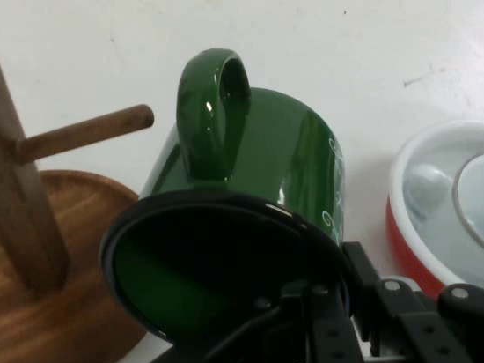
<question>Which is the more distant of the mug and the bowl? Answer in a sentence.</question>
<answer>When the mug and the bowl are compared by camera distance, the farther is the bowl.</answer>
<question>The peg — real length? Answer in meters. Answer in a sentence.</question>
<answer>The object referred to as the peg is roughly 0.067 meters long.</answer>
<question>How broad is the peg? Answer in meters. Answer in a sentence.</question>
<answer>The breadth of the peg is about 0.010 meters.</answer>
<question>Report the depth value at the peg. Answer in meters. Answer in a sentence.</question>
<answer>The distance from the camera to the peg is 0.232 meters.</answer>
